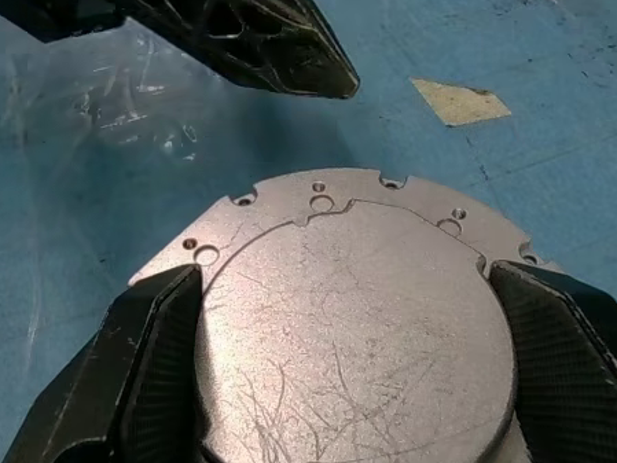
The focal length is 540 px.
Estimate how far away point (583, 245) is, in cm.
15.3
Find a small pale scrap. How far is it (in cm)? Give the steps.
Location: (458, 105)
Opposite edges: (427, 101), (508, 114)
Span in pixels = √((508 − 427)² + (114 − 101)²) = 82 px
Physical span ≈ 2.8 cm
Distance from the camera = focal length × physical span ÷ span in pixels = 540 × 2.8 ÷ 82 = 18.4 cm
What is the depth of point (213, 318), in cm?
9.5
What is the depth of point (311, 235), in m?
0.104
